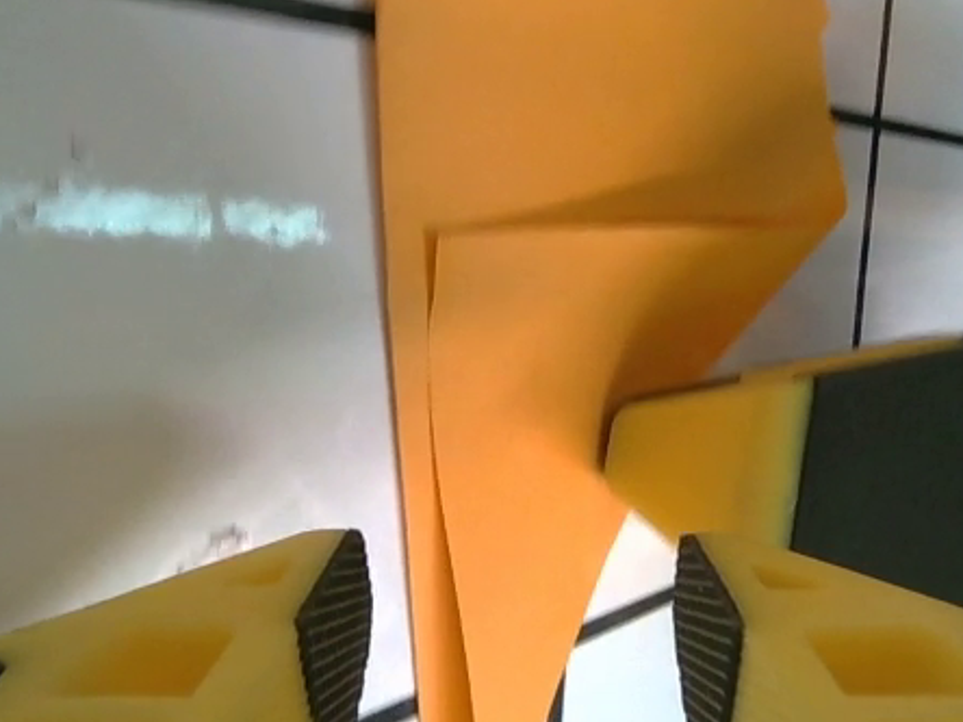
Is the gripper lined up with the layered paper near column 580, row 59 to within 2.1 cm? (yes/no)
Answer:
No.
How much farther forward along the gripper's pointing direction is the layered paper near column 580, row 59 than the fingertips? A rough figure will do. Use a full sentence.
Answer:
The axial distance from the jaws to the layered paper near column 580, row 59 is 7 cm.
